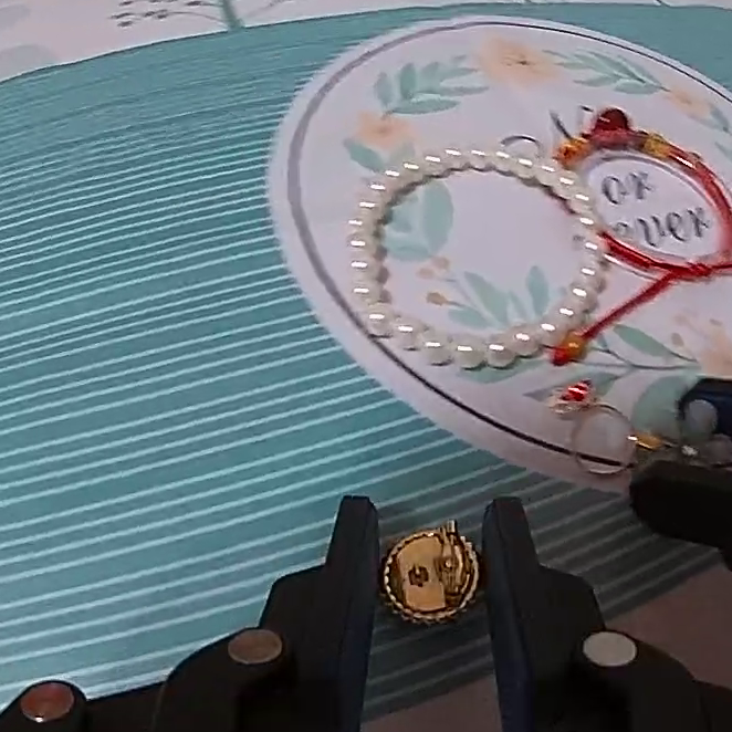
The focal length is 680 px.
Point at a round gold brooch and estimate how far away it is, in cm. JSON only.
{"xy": [429, 575], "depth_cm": 12.3}
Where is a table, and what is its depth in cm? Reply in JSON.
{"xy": [3, 285], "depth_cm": 15.2}
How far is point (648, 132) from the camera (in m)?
0.21
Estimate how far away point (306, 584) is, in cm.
9.5
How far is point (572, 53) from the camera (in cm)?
24.6
